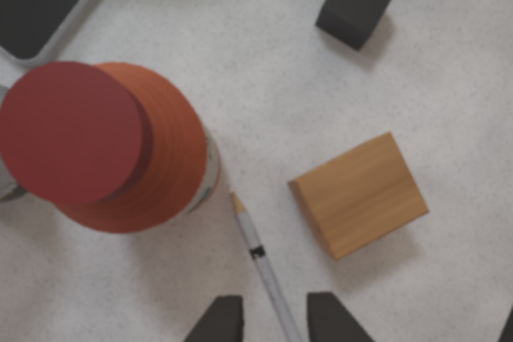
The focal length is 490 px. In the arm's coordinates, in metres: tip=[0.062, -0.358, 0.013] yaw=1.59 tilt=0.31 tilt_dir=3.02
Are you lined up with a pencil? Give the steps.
Pencil: at (271, 284)
Going straight down, the gripper lands at: (264, 262)
Offset right in the image ~ 0.003 m
Offset up in the image ~ -0.011 m
Image right, in the arm's axes = (cos(yaw), sin(yaw)) = (cos(1.59), sin(1.59)) = (-0.019, 1.000)
Image up, in the arm's axes = (-sin(yaw), cos(yaw)) = (-1.000, -0.019)
Move = offset right * image right + offset up * image up = 0.003 * (-0.019, 1.000) + (-0.011) * (-1.000, -0.019) = (0.011, 0.003) m
New position = tip + move = (0.062, -0.358) + (0.011, 0.003) = (0.073, -0.355) m
Length of the move = sqrt(0.011**2 + 0.003**2) = 0.011 m
Lined up (within 0.02 m)? 0.011 < 0.02, so yes
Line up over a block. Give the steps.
Block: at (358, 197)
Going straight down, the gripper lands at: (264, 262)
Offset right in the image ~ 0.037 m
Offset up in the image ~ 0.028 m
Image right, in the arm's axes = (cos(yaw), sin(yaw)) = (cos(1.59), sin(1.59)) = (-0.019, 1.000)
Image up, in the arm's axes = (-sin(yaw), cos(yaw)) = (-1.000, -0.019)
Move = offset right * image right + offset up * image up = 0.037 * (-0.019, 1.000) + 0.028 * (-1.000, -0.019) = (-0.029, 0.036) m
New position = tip + move = (0.062, -0.358) + (-0.029, 0.036) = (0.033, -0.322) m
Length of the move = sqrt((-0.029)**2 + 0.036**2) = 0.046 m
Lined up already (within 0.02 m)? 0.046 >= 0.02, so no
